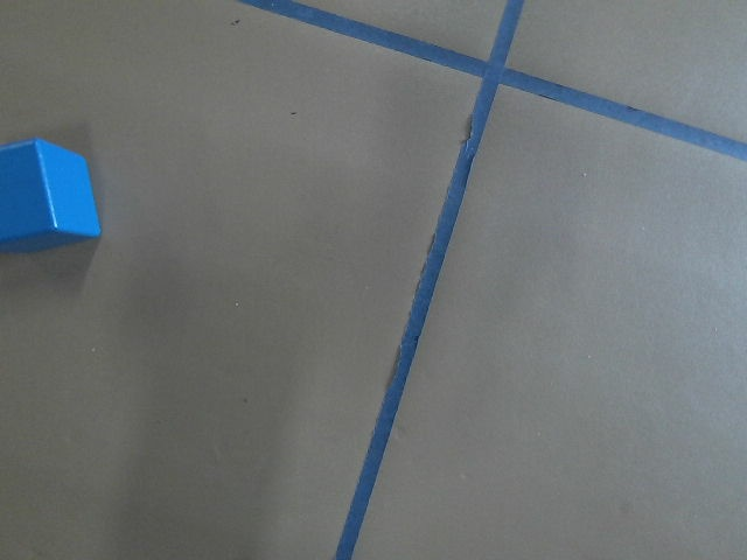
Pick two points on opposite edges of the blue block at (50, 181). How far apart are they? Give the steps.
Actual size ~ 5.8 cm
Endpoints: (50, 142), (50, 246)
Apparent size = 246 - 142 = 104 px
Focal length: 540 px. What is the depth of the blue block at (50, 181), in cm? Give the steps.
Distance = focal length * actual size / apparent size = 540 * 5.8 / 104 = 30.1 cm
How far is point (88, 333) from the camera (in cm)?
32.5
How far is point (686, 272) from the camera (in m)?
0.332
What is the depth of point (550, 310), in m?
0.331
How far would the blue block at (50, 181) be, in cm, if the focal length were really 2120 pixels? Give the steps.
Distance = focal length * actual size / apparent size = 2120 * 5.8 / 104 = 118.2 cm
